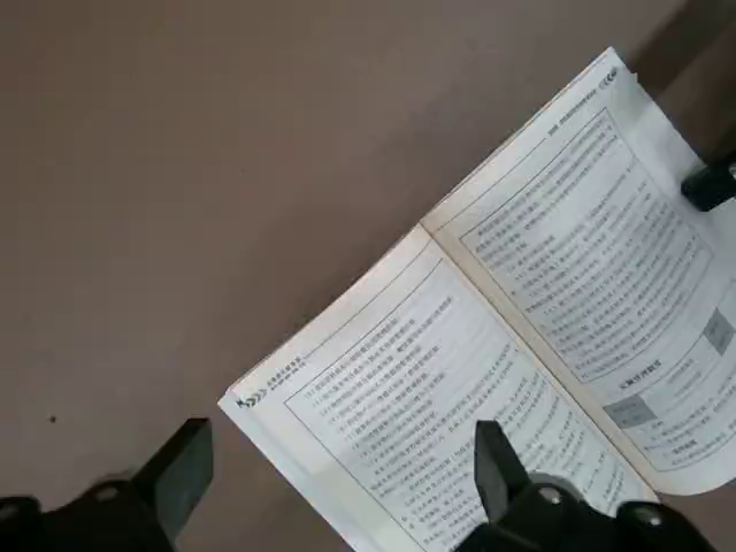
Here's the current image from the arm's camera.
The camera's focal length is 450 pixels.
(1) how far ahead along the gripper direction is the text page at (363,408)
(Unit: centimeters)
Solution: 8.2 centimeters
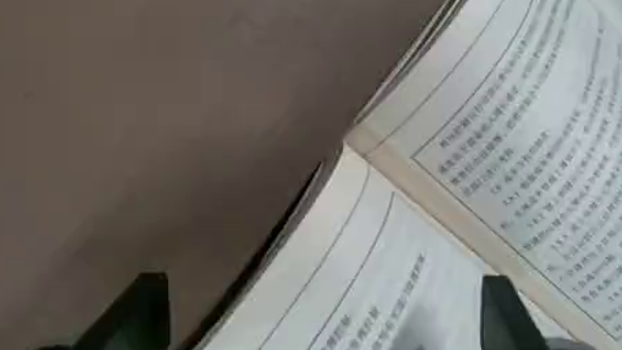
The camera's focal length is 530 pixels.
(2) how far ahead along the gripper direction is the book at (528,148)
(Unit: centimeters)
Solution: 5.0 centimeters
